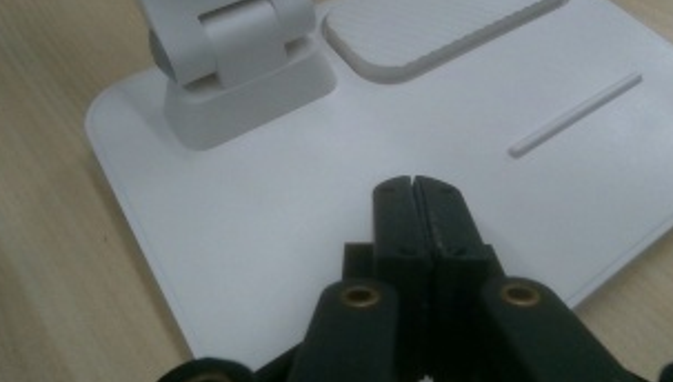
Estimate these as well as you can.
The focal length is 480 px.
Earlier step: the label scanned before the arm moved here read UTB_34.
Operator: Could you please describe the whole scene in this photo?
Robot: A white, flat base with rounded corners rests on a light wood-grain surface. A hinged part and a ridged raised pad sit towards the back of the base, and there is a thin raised bar on its right side. The dark jaws of a gripper reach in from the bottom of the photo.
Operator: Which is further off, the spot at pixel (516, 294) or the spot at pixel (614, 196)?
Robot: The spot at pixel (614, 196)
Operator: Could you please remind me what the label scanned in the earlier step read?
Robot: It read UTB_34.
Operator: Tell me how far into the scene the hinge block at (236, 63) sits, measured from the camera.
Robot: Roughly 11.9 centimeters
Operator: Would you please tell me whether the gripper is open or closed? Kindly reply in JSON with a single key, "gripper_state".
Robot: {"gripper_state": "closed"}
